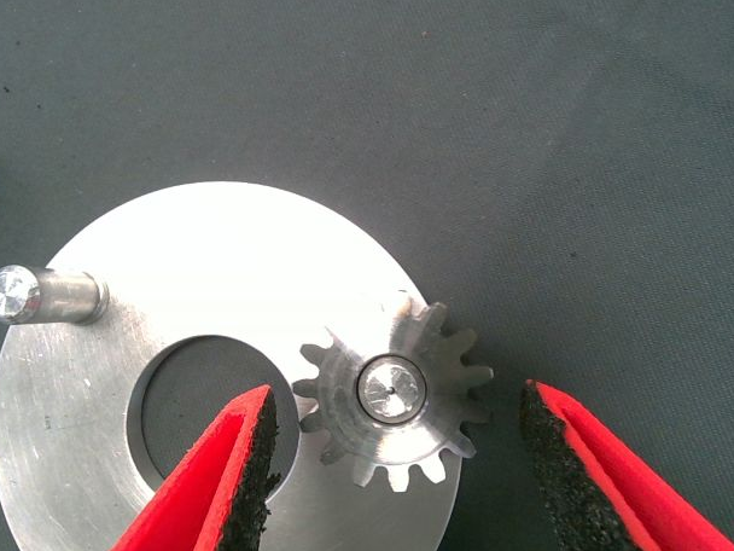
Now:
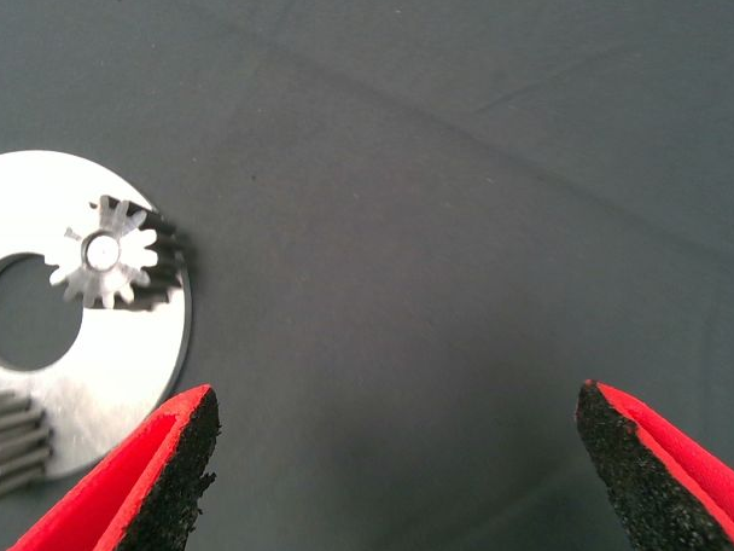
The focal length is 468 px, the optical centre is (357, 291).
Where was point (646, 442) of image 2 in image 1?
on the gripper
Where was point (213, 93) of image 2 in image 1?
[520, 114]
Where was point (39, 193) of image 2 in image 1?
[245, 249]
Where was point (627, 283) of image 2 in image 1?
out of view
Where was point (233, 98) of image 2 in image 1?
[552, 125]
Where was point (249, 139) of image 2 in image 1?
[573, 194]
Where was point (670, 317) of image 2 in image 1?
out of view
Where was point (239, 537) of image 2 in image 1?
out of view
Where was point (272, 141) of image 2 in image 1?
[610, 201]
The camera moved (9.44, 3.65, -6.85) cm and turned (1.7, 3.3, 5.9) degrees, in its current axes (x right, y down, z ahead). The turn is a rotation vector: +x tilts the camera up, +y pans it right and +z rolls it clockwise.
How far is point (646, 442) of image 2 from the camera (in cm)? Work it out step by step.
Same point in image 1: it moves with the camera, so can't triangulate
Depth ≈ 7.5 cm
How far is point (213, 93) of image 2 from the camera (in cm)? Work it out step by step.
Same point in image 1: (520, 114)
Lens distortion: small
Without the rotation = (520, 114) rotated by (-1.7, -3.3, -5.9) degrees = (471, 119)
Shift in x = 471 − 213 = 258 px
Pixels from centre = 471 − 357 = 114 px
Depth = (focal length × move right − pixels from centre × move ahead) ÷ shift = (468 × 9.44 − 114 × (-6.85)) ÷ 258 = (4417.92 − (-780.9)) ÷ 258 = 5198.82 ÷ 258 = 20.2 cm
